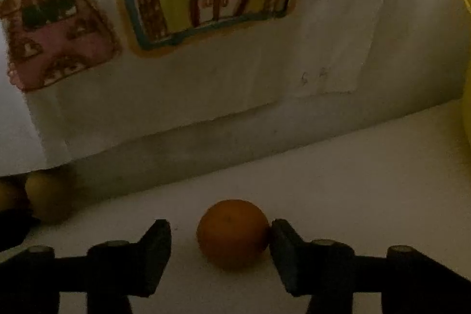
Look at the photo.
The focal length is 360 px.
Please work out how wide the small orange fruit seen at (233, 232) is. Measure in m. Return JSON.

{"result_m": 0.03}

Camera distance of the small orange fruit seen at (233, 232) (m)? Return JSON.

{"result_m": 0.15}

